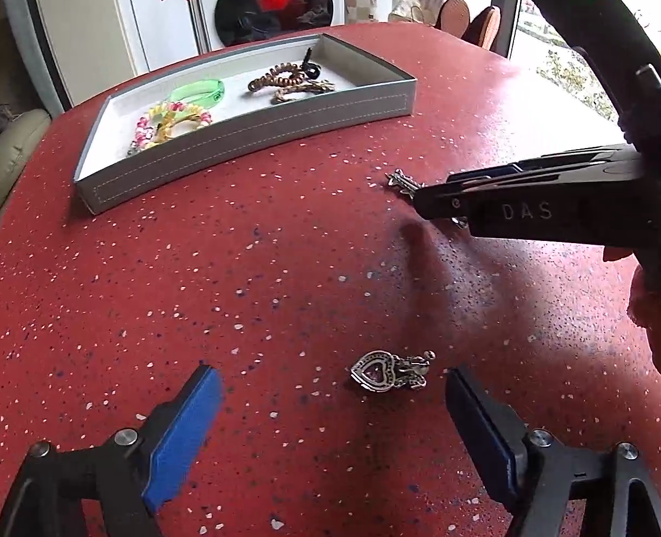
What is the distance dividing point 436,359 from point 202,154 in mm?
207

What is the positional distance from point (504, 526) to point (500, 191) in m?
0.13

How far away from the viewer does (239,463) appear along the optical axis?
0.12 meters

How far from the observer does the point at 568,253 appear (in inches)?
6.96

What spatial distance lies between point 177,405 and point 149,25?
1480 millimetres

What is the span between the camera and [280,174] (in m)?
0.23

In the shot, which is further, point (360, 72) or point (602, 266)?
point (360, 72)

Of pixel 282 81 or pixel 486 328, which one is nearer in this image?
pixel 486 328

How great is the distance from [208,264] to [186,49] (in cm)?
138.8

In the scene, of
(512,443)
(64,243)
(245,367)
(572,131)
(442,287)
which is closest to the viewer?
(512,443)

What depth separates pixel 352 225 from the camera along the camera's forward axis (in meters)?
0.19

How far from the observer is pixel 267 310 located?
0.529ft

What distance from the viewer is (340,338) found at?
0.15 m

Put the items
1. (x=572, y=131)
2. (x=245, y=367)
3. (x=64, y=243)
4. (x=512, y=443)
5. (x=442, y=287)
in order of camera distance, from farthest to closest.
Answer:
(x=572, y=131), (x=64, y=243), (x=442, y=287), (x=245, y=367), (x=512, y=443)

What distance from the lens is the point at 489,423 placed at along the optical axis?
7.6cm

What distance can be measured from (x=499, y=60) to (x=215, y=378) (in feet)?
1.91

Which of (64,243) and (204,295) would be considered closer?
(204,295)

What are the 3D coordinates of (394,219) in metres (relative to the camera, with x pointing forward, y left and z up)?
(0.196, -0.038, 0.029)

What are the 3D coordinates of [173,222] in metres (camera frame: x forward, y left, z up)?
(0.203, 0.104, 0.031)

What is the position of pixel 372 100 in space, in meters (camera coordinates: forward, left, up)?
(0.249, -0.034, 0.139)

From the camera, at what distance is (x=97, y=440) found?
119mm

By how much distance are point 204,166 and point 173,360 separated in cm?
15.2

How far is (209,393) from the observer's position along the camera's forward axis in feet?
0.33
